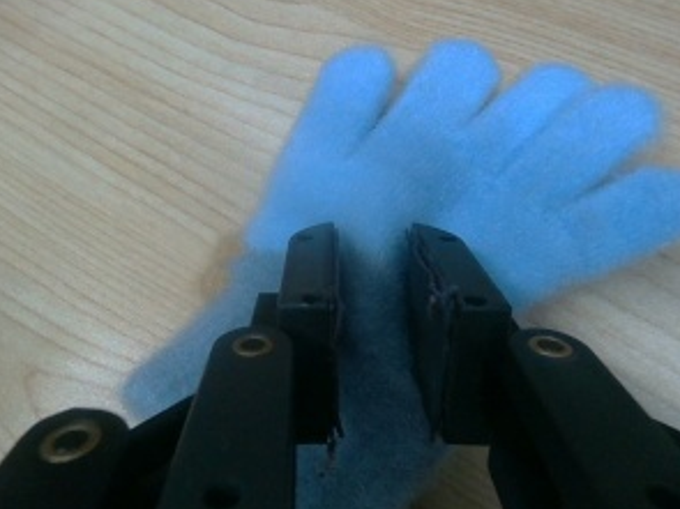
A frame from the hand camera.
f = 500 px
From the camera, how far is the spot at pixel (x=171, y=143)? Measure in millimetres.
140 mm
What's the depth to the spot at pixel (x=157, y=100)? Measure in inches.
5.7 in
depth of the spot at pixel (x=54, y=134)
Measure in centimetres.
14.5 cm
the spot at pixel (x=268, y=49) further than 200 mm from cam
no
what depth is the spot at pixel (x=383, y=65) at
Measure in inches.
4.9 in
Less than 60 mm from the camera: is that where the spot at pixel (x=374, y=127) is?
no
